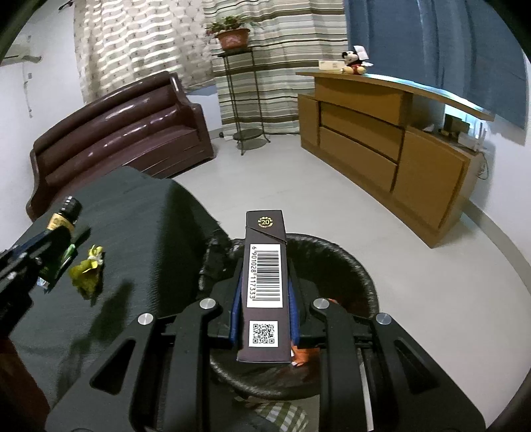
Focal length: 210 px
To reach the plush toy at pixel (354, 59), which way would the dark box at pixel (266, 339) need to slide across the image, right or left? right
The plush toy remains still. In the picture, must the dark box at pixel (266, 339) travel down or up to get to it? up
In the robot's view, is the dark box at pixel (266, 339) wider than 47 mm? no
